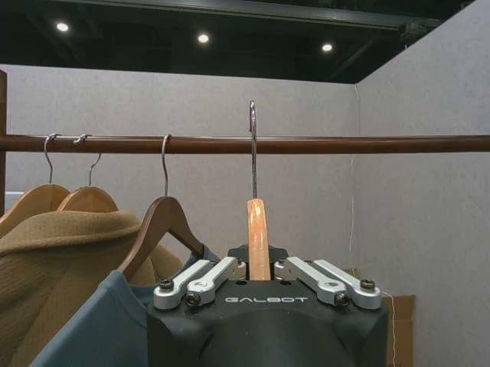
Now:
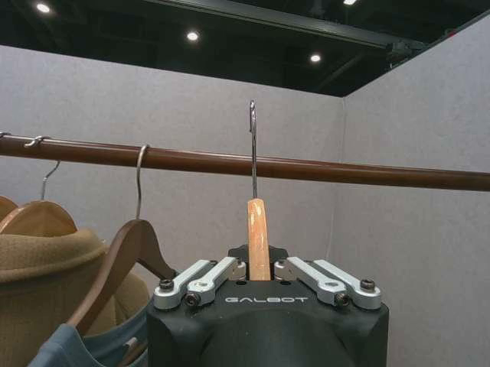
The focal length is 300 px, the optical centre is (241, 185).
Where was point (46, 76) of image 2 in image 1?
[71, 90]
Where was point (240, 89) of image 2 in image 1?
[253, 85]
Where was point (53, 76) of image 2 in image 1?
[77, 89]
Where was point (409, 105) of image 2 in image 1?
[422, 85]
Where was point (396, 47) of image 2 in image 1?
[409, 28]
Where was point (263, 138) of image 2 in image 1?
[278, 131]
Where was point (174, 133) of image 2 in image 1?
[193, 133]
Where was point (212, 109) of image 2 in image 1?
[227, 107]
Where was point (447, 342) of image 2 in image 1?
[475, 318]
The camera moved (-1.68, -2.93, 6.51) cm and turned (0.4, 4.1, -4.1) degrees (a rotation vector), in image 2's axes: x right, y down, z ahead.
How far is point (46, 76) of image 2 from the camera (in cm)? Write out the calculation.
In image 1: (71, 90)
Lens distortion: small
Corrected for the turn = (71, 90) rotated by (-0.4, -4.1, 4.1) degrees = (49, 75)
Disparity in x = 49 - 46 = 3 px, too small to triangulate
Depth: about 197.6 cm
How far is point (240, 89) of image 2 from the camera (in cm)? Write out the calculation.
In image 1: (253, 85)
Lens distortion: small
Corrected for the turn = (253, 85) rotated by (-0.4, -4.1, 4.1) degrees = (239, 88)
Disparity in x = 239 - 240 = -1 px, too small to triangulate
Depth: about 219.4 cm
